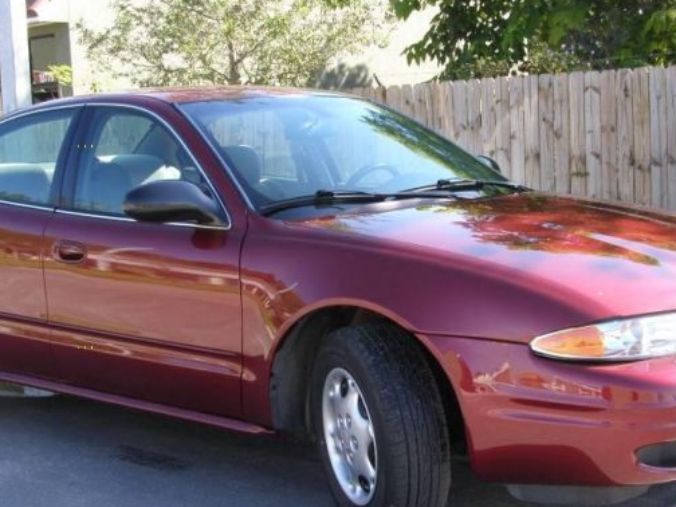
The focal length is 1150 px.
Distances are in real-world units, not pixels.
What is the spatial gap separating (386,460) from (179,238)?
1.36 metres

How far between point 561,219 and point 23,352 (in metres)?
2.59

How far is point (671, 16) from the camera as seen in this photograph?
39.4ft

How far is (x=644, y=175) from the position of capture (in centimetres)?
901

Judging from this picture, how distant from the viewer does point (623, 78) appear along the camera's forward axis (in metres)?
8.98

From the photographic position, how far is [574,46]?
14580 mm

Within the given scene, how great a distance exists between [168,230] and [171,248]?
0.30 feet

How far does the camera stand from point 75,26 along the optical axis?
1522 cm

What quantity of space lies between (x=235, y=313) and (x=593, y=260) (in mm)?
1392

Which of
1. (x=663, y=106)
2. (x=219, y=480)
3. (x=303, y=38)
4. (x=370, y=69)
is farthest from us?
(x=370, y=69)

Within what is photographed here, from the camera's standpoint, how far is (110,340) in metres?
4.90

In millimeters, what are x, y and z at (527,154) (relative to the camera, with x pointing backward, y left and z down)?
(-9690, -1603, -832)

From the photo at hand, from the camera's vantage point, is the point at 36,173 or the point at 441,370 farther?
the point at 36,173

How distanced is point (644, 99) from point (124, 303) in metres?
5.42

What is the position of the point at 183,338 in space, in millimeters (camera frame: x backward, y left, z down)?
(-4615, 624, 343)

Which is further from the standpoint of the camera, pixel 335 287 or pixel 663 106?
pixel 663 106

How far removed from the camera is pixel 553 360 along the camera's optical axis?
3.59 meters

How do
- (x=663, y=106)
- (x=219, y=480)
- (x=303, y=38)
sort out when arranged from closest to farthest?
(x=219, y=480), (x=663, y=106), (x=303, y=38)

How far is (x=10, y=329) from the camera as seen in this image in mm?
5415

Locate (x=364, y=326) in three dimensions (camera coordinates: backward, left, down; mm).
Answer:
(-4084, -93, 261)

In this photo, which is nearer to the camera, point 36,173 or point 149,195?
point 149,195

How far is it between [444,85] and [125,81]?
6.64 meters

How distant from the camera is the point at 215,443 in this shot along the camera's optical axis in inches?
217
